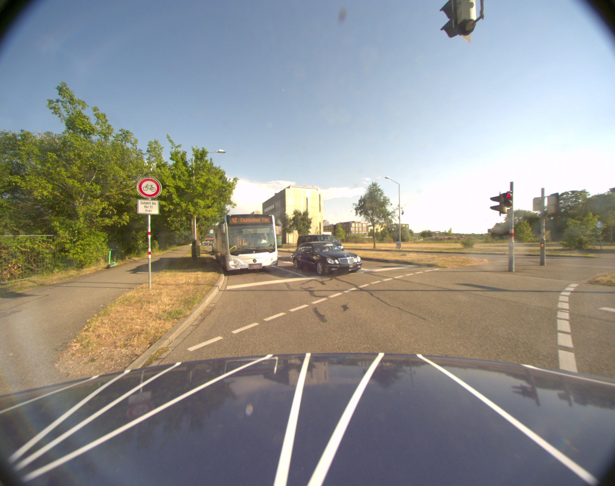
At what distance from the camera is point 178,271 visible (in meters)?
11.8

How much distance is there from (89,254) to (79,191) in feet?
10.2

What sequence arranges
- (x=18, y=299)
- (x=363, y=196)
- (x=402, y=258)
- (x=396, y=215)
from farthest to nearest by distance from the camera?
1. (x=363, y=196)
2. (x=396, y=215)
3. (x=402, y=258)
4. (x=18, y=299)

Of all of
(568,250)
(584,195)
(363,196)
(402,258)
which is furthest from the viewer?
(584,195)

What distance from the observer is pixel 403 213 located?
3285 cm

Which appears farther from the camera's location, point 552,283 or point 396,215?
point 396,215

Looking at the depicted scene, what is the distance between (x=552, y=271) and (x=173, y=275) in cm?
1656

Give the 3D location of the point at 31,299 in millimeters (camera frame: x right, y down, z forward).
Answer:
(-8241, 1599, 6432)

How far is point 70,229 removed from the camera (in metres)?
10.5

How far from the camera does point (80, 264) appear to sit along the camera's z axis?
35.0ft

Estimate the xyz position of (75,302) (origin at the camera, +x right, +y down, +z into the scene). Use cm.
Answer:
(-644, 159, 597)

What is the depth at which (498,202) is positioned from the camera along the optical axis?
28.1 ft

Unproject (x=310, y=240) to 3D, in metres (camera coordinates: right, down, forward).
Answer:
(0.14, -0.42, 17.24)

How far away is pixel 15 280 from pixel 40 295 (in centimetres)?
518

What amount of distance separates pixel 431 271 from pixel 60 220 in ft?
57.4

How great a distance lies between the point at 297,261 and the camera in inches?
448

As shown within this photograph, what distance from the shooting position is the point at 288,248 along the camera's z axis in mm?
34969

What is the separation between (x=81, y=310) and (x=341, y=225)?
41.8 metres

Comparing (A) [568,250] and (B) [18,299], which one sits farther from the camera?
(A) [568,250]

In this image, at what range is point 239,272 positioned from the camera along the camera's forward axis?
33.2ft

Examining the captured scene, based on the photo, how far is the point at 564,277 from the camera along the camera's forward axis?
7683mm

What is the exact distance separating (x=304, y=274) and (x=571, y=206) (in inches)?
3816
